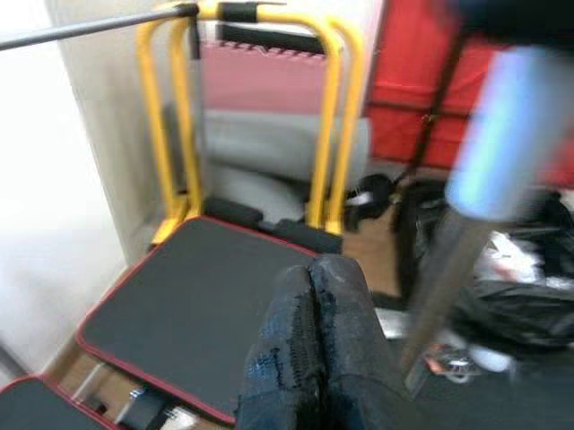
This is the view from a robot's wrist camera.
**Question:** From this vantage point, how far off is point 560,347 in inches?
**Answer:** 36.3 inches.

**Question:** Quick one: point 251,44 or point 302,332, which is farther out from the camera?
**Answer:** Point 251,44.

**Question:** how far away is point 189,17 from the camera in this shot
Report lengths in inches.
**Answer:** 30.5 inches.

